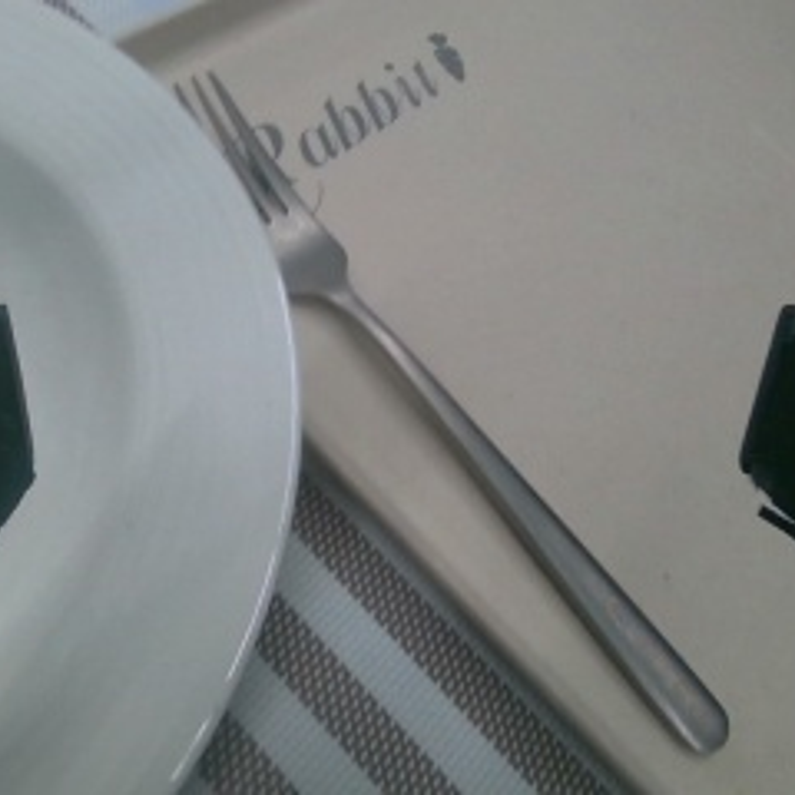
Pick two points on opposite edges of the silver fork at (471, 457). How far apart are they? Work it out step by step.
Real size ≈ 20.7 cm
Opposite edges: (176, 88), (706, 750)
Apparent size = √((706 - 176)² + (750 - 88)²) = 848 px
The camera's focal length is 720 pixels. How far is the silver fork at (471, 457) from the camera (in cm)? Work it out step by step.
Distance = focal length × real size / apparent size = 720 × 20.7 / 848 = 17.6 cm
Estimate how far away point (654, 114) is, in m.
0.231
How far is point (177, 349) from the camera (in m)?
0.137
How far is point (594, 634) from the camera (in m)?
0.159
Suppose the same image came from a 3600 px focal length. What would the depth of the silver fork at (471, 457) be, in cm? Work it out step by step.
Distance = focal length × real size / apparent size = 3600 × 20.7 / 848 = 87.9 cm
